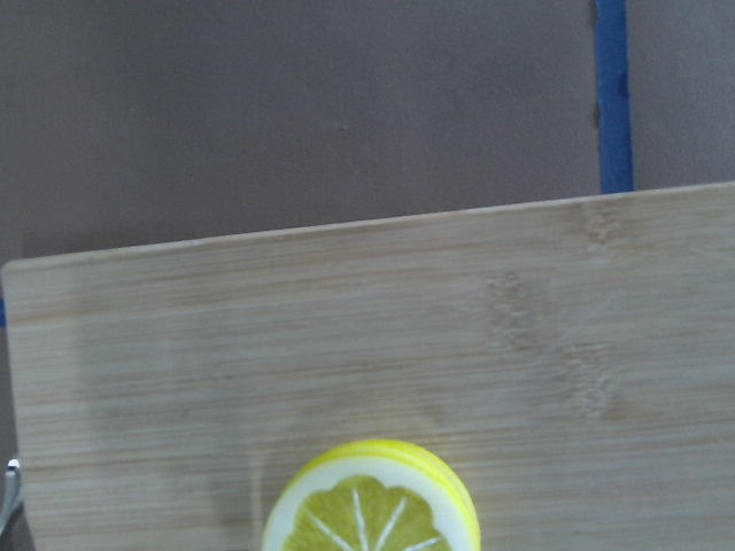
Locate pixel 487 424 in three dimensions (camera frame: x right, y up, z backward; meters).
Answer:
(0.035, -0.045, -0.159)

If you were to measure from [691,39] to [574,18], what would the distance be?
0.037 meters

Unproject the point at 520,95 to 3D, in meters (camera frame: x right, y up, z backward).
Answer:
(0.050, 0.058, -0.174)

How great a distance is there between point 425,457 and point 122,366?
0.097m

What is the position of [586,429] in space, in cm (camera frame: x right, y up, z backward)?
(6.4, -4.6, -15.7)

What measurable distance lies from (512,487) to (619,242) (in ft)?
0.260

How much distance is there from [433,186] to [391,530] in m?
0.105

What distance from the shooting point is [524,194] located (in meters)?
0.174

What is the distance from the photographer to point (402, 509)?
5.52 inches

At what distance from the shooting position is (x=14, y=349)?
16.8 centimetres

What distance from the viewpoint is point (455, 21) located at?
176 mm

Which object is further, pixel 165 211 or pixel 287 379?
pixel 165 211

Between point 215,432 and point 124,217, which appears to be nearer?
point 215,432

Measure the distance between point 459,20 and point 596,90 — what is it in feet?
0.164

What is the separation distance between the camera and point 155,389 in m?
0.164

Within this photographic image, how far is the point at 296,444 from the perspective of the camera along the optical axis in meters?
0.162

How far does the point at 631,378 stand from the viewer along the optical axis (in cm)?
15.7

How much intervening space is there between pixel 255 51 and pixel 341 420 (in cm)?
12.6

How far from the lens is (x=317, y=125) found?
17.9 centimetres

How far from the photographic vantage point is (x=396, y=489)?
141 mm

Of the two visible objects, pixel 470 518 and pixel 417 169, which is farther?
pixel 417 169
